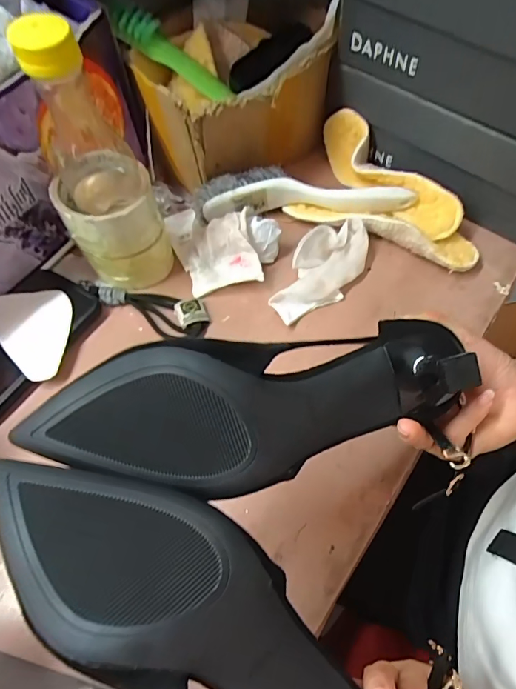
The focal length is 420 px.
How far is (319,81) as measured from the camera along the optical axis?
1.638 ft

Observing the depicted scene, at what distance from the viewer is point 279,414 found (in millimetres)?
197

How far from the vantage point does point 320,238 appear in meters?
0.454

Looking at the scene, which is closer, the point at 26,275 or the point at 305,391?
the point at 305,391

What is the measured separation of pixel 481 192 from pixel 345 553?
404 mm

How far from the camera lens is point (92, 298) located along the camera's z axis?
45.2cm

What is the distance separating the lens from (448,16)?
402 mm

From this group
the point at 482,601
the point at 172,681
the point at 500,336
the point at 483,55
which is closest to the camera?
the point at 172,681

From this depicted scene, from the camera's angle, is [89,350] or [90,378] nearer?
[90,378]

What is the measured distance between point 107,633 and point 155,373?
0.106 metres

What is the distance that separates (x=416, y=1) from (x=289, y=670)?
511 mm

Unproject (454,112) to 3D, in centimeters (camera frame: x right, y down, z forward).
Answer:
(19.5, -21.9, 44.4)

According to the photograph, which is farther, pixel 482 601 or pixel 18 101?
pixel 18 101

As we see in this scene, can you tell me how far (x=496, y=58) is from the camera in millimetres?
392

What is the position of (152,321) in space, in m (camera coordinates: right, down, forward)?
(-0.102, -0.016, 0.447)

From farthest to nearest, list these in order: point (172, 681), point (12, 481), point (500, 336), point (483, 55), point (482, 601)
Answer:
point (500, 336), point (483, 55), point (482, 601), point (12, 481), point (172, 681)

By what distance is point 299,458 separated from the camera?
0.660 feet

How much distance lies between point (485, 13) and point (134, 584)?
483 mm

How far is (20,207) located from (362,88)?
1.190 feet

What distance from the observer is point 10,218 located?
0.439 m

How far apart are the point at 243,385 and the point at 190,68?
42.7 centimetres

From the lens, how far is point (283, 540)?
31.4 cm

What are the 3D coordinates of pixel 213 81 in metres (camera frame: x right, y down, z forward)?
(-0.040, -0.263, 0.515)
